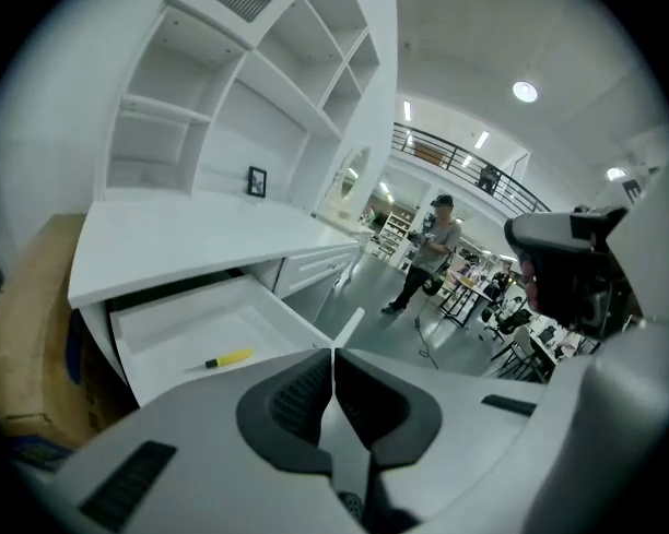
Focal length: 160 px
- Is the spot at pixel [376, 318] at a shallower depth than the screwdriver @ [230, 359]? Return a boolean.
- false
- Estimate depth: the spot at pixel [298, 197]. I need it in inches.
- Its depth is about 42.2 in.
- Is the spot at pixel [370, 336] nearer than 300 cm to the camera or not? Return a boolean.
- true
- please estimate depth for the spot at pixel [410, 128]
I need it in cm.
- Estimated at 381.7 cm.
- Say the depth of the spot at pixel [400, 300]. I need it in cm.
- It's about 222.7 cm away.
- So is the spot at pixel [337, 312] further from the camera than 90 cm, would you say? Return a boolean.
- true
